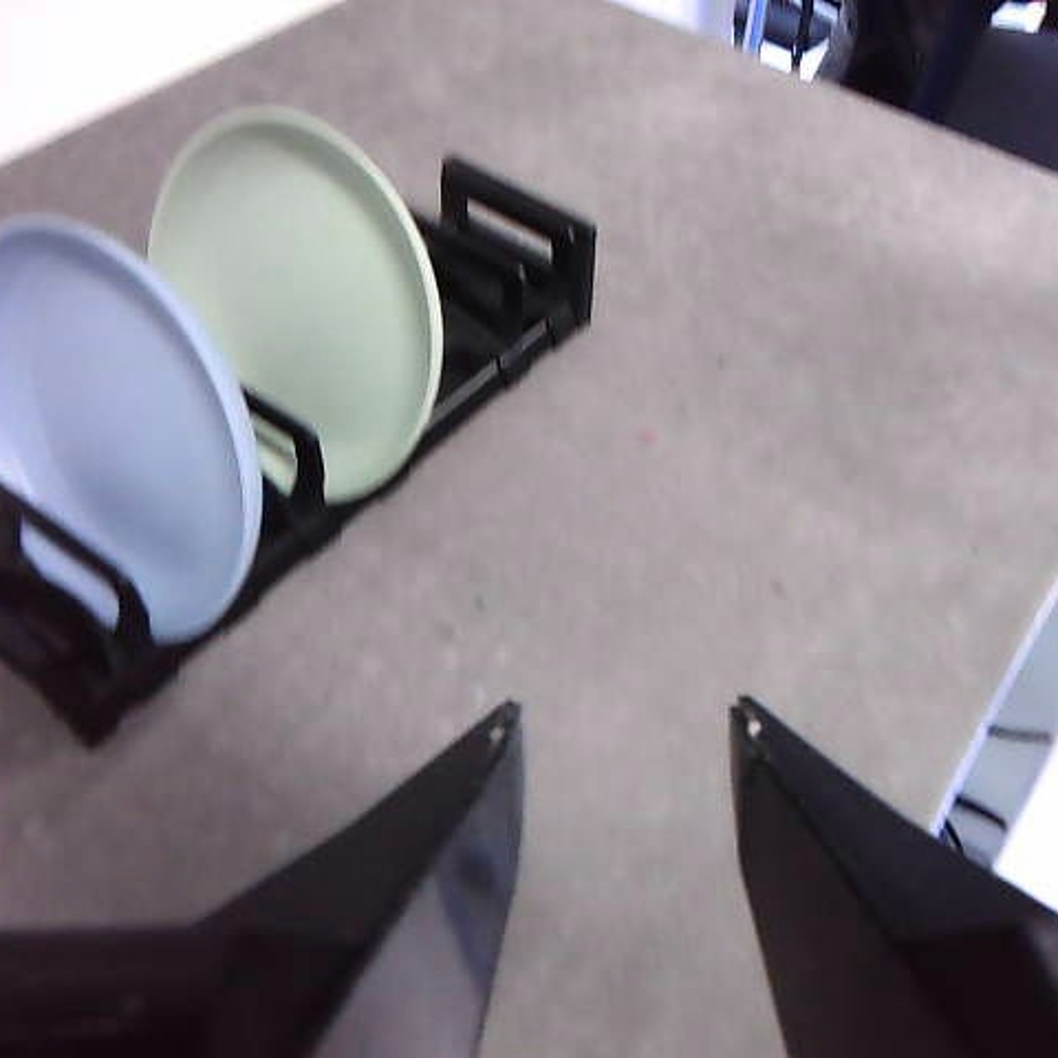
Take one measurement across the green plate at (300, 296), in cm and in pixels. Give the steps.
Actual size ≈ 18.4 cm
Edges: (203, 131), (422, 427)
Size in the image = sqrt((422 - 203)^2 + (427 - 131)^2) = 368 px
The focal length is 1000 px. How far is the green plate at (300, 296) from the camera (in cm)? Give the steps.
Distance from the camera = focal length * actual size / size in the image = 1000 * 18.4 / 368 = 50.0 cm
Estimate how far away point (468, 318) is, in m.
0.64
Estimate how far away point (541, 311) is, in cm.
63.7
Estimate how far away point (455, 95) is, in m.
0.84
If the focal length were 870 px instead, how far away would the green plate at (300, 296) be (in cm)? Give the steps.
Distance from the camera = focal length * actual size / size in the image = 870 * 18.4 / 368 = 43.5 cm
